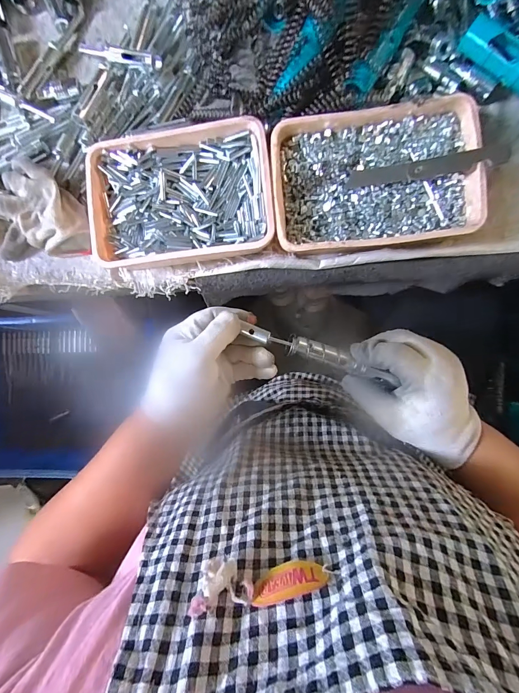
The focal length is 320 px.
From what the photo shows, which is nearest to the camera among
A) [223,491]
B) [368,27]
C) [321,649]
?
[321,649]

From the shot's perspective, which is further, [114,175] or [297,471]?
[114,175]

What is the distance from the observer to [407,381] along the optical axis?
262 mm

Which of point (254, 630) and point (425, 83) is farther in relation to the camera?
point (425, 83)

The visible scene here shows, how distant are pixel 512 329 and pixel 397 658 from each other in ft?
1.78

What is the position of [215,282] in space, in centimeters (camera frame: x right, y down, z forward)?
(-5.2, -7.5, 37.2)

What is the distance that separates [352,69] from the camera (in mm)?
309

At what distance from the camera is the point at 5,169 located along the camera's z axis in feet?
1.25

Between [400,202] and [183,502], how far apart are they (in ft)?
1.15

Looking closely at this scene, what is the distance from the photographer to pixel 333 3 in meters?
0.29

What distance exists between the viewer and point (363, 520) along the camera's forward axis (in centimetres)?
19.3

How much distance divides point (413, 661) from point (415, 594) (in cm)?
4.2

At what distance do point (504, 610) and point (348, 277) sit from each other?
0.976 feet

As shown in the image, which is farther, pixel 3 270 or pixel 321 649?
pixel 3 270

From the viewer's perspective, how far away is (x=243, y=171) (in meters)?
0.36

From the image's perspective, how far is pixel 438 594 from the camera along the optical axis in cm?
15.8

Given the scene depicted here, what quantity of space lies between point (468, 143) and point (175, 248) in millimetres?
317

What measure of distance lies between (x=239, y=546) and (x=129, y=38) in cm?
55.5

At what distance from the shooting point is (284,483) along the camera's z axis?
0.771ft

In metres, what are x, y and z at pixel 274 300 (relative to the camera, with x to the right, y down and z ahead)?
(0.043, -0.134, 0.916)

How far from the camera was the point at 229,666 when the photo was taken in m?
0.14

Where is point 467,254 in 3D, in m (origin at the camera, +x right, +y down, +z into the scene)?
(0.224, -0.099, 0.340)

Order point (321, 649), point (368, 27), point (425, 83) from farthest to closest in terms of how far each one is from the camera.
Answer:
point (425, 83), point (368, 27), point (321, 649)
